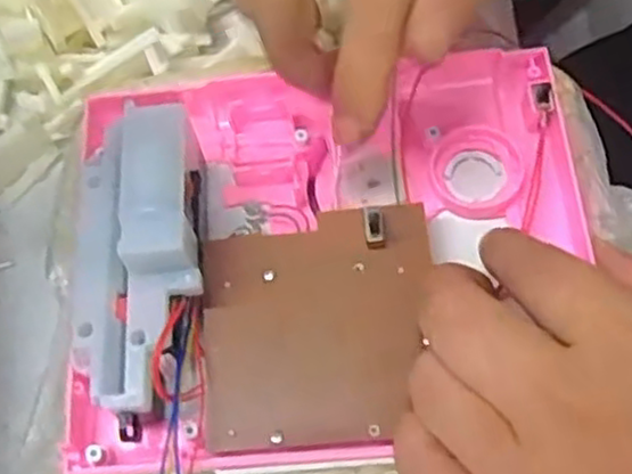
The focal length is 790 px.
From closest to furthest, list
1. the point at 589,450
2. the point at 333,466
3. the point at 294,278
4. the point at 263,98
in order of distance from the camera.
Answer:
the point at 589,450, the point at 333,466, the point at 294,278, the point at 263,98

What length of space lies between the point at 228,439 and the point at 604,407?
107 mm

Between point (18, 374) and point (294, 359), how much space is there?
0.357 ft

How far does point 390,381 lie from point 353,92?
8.7cm

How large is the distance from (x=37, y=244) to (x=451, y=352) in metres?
0.175

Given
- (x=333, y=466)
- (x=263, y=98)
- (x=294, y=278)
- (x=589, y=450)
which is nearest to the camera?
(x=589, y=450)

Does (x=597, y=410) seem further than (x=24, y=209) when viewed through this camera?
No

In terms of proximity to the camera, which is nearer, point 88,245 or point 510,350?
point 510,350

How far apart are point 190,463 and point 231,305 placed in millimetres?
49

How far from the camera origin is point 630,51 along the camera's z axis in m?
0.433

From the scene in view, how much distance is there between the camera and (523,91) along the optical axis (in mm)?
277

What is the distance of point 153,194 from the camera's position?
23.3cm

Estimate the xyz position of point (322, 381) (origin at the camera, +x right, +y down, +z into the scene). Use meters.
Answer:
(0.002, 0.044, 0.240)

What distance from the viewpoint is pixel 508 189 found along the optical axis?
26.6cm

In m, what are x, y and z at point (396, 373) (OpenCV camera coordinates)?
(0.024, 0.041, 0.239)

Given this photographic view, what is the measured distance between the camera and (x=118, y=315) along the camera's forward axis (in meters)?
0.239

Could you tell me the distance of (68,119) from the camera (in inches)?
12.47

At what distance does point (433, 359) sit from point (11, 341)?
6.43 inches

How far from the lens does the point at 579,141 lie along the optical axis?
27.1 centimetres

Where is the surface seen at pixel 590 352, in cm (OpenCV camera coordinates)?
(6.4, 2.7, 18.5)

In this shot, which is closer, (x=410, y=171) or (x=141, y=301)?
(x=141, y=301)

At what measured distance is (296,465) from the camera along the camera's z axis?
22.8cm

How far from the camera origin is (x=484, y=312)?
201mm
